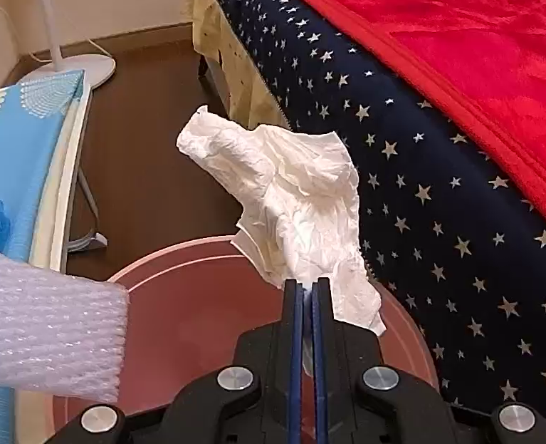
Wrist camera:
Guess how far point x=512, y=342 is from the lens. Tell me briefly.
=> Point x=512, y=342 sits about 7.1 inches away.
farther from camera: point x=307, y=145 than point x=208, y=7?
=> no
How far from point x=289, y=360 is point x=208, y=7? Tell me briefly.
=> I'd say 33.4 inches.
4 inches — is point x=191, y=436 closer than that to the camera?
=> yes
